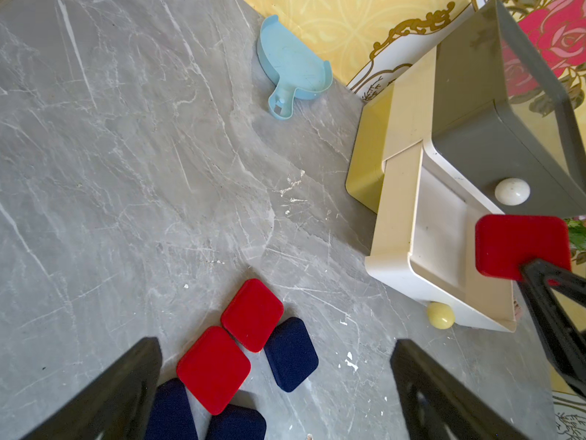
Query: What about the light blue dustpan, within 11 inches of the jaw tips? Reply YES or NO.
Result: NO
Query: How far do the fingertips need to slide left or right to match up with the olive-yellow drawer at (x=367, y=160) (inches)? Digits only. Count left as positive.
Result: -5.9
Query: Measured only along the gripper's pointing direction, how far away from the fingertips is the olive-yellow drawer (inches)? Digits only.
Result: 12.5
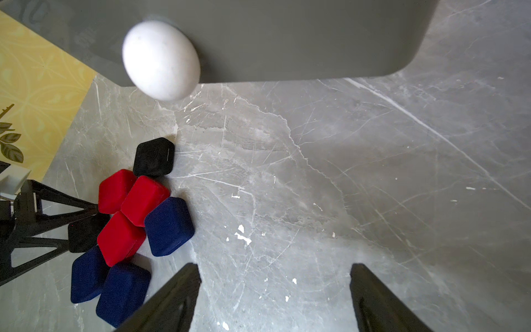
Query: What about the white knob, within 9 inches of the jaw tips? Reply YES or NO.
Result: YES
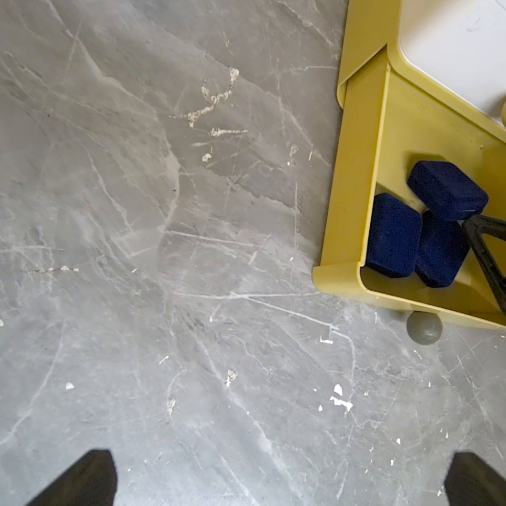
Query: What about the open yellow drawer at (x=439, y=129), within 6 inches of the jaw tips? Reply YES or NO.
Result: NO
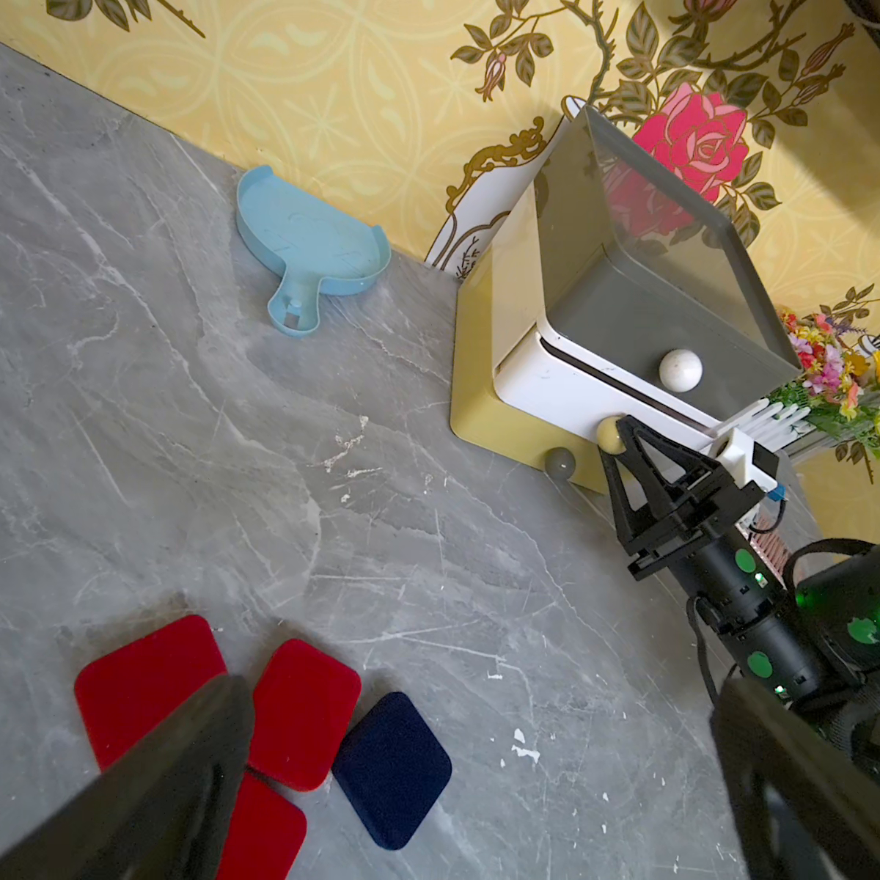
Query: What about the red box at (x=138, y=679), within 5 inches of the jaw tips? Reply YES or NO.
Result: NO
